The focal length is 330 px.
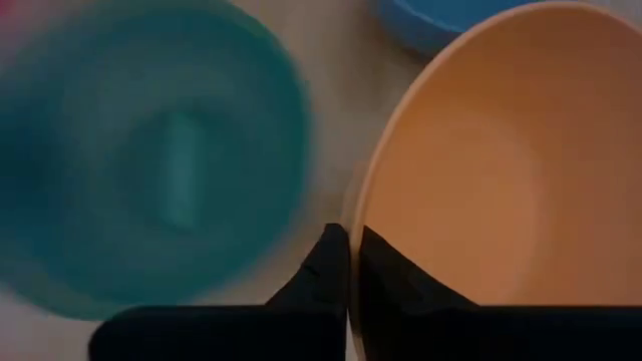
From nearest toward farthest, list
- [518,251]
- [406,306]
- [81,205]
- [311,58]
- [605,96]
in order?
[406,306], [605,96], [518,251], [81,205], [311,58]

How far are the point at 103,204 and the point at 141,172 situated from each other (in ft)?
0.11

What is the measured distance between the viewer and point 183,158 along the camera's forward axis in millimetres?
229

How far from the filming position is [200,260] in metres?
0.22

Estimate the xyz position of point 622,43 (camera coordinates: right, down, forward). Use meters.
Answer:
(0.113, -0.053, 0.122)

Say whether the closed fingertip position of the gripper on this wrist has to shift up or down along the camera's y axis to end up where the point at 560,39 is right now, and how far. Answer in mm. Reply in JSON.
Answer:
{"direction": "up", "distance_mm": 74}

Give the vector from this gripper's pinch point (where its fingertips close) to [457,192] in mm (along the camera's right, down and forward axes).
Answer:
(53, -15, 43)

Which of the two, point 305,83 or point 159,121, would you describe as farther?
point 305,83

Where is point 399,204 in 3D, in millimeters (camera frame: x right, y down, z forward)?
(33, 9, 141)

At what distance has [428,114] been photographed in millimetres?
137

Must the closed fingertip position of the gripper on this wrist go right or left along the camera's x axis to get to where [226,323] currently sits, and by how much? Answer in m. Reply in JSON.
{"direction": "left", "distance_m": 0.021}

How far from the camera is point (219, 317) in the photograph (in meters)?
0.04

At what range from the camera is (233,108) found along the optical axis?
0.761ft

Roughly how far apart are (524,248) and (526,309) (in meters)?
0.15

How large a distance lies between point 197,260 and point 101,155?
100 millimetres

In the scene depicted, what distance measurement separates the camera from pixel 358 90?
257 mm

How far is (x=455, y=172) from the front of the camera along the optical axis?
0.494ft

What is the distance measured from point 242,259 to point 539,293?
0.574 feet

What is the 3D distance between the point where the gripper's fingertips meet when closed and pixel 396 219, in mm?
39

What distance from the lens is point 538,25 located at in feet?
0.38

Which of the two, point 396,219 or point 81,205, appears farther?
point 81,205

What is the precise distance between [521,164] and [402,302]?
0.431 ft

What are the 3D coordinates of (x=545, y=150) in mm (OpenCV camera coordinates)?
(108, -16, 156)

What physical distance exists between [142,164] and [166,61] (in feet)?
0.24

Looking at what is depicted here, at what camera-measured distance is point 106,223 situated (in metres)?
0.22

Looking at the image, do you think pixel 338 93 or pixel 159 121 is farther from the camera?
pixel 338 93

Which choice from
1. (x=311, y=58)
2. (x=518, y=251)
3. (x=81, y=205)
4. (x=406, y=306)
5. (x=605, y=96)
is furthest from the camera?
(x=311, y=58)
